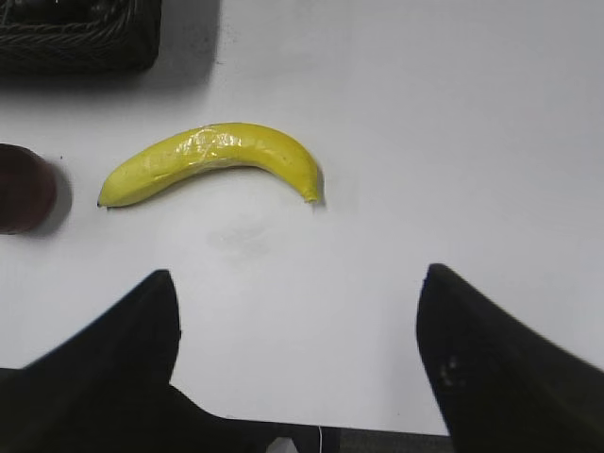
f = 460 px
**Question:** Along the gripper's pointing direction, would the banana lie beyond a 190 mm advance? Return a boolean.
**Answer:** True

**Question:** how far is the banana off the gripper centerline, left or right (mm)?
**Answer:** Left: 64 mm

